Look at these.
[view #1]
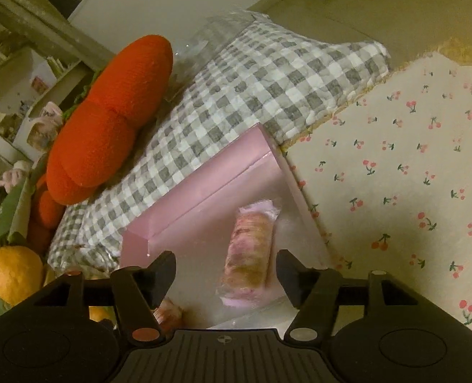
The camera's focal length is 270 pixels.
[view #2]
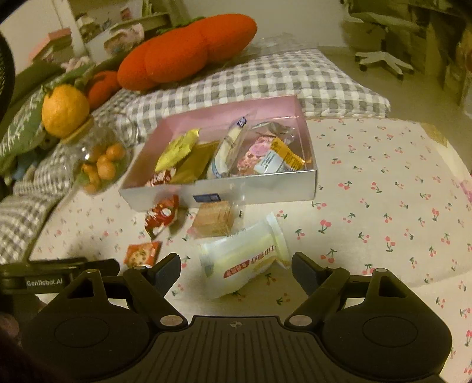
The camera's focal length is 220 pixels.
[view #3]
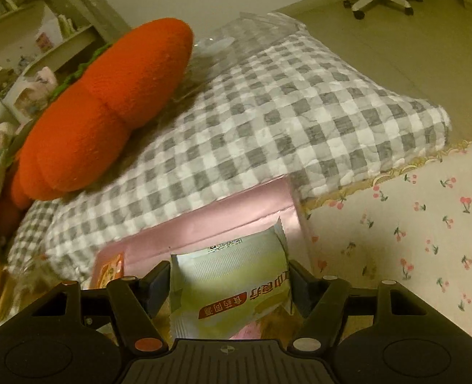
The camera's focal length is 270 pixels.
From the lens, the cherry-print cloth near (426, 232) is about 18.4 centimetres away.
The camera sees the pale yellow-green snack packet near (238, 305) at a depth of 11.9 centimetres.
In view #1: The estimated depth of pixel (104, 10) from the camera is 152.1 centimetres.
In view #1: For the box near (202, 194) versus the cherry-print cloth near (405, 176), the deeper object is the box.
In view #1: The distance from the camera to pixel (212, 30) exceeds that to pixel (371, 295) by 51.7 centimetres.
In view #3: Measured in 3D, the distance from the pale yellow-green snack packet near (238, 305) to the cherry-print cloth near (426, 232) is 17.3 centimetres.
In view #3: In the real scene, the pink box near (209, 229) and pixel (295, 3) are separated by 196.4 centimetres, point to point.
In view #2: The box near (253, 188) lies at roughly 23.7 centimetres from the camera.
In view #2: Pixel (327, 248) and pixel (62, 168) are 53.5 centimetres apart.
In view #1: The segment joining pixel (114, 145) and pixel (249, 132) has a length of 19.7 centimetres.
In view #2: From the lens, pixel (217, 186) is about 23.9 centimetres away.
